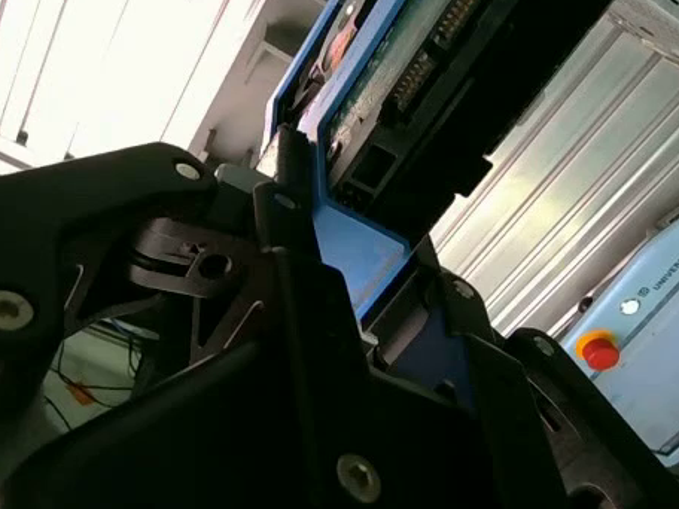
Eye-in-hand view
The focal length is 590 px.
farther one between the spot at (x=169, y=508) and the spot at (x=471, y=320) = The spot at (x=471, y=320)
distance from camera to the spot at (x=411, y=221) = 139 millimeters
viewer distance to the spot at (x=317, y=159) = 149 millimeters
